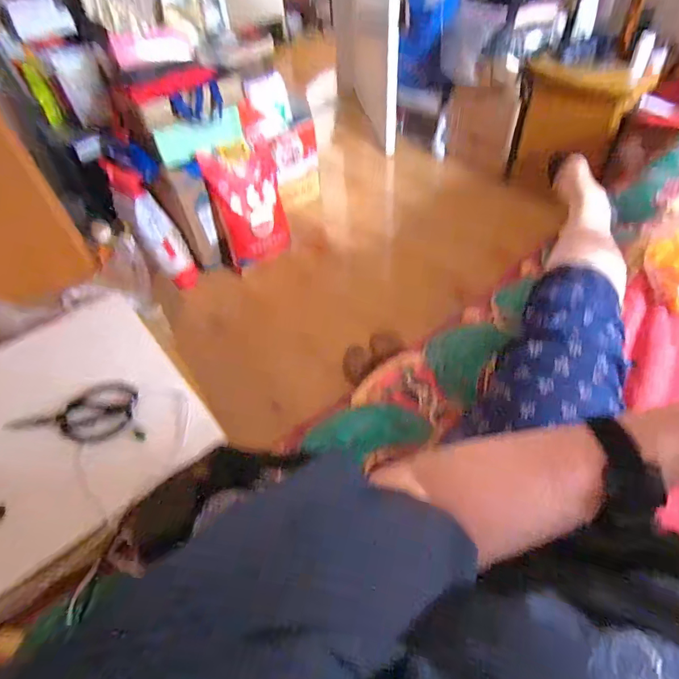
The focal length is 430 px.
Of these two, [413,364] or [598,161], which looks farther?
[598,161]

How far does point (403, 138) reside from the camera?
1.983 metres

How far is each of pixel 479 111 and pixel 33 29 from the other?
1545 mm

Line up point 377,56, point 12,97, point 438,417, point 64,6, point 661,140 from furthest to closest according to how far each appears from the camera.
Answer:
point 377,56 → point 12,97 → point 64,6 → point 661,140 → point 438,417

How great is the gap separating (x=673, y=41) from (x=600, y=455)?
1.621m

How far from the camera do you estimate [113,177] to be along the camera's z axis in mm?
1346

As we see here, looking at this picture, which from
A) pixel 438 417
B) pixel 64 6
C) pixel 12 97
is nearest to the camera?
pixel 438 417

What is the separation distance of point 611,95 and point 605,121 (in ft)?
0.265

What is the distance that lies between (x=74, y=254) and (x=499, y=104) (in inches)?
58.52

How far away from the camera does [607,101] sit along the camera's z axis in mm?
1366

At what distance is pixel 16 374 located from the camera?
74.4 cm

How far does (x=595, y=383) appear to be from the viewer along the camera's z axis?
0.504 meters

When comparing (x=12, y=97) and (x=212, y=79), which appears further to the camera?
(x=12, y=97)

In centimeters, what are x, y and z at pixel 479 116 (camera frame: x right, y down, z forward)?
(57.7, -91.4, 168.5)

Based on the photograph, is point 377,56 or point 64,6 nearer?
point 64,6

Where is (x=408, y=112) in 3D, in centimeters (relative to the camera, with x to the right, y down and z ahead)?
(32.0, -104.1, 191.0)

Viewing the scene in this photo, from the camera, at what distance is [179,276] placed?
1479 millimetres

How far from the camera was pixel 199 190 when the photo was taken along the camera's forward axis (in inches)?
54.04

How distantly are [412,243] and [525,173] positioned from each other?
62.3 cm

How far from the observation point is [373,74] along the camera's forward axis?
2.165 metres

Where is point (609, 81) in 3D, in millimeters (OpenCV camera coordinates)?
(903, -861, 1341)

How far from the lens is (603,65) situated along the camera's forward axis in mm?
1348

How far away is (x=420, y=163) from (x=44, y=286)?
1588 millimetres
